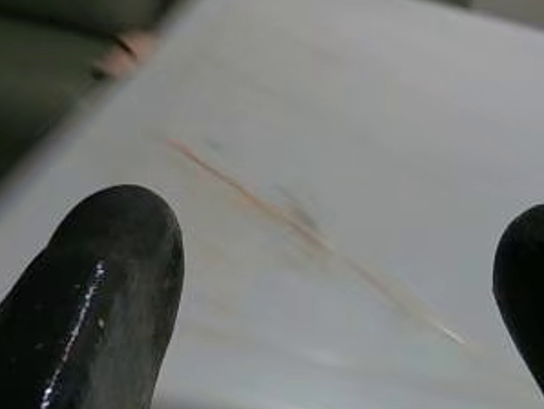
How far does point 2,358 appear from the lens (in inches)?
2.55

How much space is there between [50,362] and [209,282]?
211 mm

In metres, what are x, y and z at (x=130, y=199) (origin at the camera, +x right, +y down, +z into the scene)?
(-0.019, -0.001, 0.098)

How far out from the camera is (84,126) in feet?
1.217

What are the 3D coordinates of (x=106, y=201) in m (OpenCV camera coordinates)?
(-0.021, 0.000, 0.096)

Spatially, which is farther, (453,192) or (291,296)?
(453,192)

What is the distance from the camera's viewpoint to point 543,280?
0.091 meters

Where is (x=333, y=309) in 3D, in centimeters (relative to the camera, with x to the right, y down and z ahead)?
(2.3, 3.9, 27.6)

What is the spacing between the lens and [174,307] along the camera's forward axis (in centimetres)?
10.2

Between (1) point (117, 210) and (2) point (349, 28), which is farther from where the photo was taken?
(2) point (349, 28)

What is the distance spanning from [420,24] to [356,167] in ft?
1.443

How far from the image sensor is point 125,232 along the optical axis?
3.39 inches

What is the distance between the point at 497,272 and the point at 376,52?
1.857 ft

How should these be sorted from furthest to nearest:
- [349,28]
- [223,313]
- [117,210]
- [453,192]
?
[349,28]
[453,192]
[223,313]
[117,210]

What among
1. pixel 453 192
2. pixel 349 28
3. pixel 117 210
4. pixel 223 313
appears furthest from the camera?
pixel 349 28

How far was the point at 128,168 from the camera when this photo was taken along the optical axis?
0.338 meters

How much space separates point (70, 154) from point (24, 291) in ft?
0.911

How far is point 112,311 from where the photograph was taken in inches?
2.82

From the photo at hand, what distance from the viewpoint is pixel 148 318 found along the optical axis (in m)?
0.086

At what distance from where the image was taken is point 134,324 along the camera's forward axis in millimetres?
78

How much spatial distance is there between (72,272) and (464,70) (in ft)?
2.073

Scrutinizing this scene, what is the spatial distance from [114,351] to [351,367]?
0.186 meters
